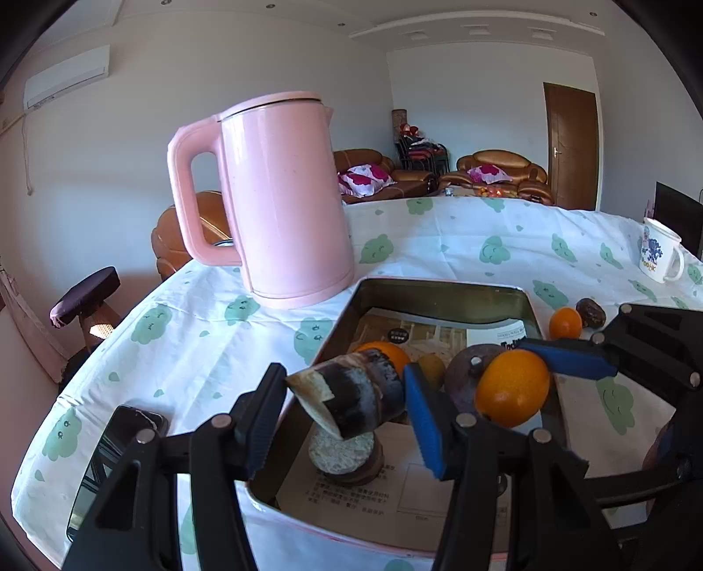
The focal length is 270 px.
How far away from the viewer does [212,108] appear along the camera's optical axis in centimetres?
175.5

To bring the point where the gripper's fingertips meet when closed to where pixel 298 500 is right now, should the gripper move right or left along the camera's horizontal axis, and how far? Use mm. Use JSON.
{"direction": "left", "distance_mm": 25}

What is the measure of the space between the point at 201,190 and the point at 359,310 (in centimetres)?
235.5

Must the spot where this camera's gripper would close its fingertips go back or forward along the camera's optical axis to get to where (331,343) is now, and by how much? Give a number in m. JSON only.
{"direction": "forward", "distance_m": 0.047}

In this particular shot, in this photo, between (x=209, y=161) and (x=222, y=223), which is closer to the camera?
(x=222, y=223)

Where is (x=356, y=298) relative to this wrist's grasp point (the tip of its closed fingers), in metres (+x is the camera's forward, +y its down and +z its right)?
(0.091, -0.037, 0.010)

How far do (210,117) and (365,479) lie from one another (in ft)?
1.06

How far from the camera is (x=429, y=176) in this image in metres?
3.17

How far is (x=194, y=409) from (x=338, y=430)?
15.1 centimetres

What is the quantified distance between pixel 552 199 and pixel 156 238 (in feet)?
13.15

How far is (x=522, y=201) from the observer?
37.1cm

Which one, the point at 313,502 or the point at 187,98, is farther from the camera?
the point at 187,98

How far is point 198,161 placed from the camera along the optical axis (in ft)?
6.10

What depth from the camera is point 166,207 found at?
1.77 metres

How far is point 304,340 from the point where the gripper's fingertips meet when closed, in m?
0.12

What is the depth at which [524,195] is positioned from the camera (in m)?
2.46

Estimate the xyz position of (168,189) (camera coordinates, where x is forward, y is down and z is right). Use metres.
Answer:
(1.734, -0.912, -1.453)

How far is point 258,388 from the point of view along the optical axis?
9.5 cm

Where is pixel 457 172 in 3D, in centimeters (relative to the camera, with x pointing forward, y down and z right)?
(307.8, -170.6, 151.2)

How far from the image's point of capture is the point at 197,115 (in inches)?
66.07

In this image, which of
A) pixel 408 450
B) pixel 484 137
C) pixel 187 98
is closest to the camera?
pixel 408 450

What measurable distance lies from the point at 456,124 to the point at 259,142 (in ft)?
14.59

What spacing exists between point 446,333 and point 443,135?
452.1 cm

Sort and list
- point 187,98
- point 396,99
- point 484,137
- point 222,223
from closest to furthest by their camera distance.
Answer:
point 222,223 → point 187,98 → point 484,137 → point 396,99

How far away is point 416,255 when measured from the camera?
1.184 ft

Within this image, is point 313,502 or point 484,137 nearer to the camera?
point 313,502

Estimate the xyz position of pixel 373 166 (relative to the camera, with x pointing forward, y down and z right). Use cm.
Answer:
(289.1, -158.8, 34.5)
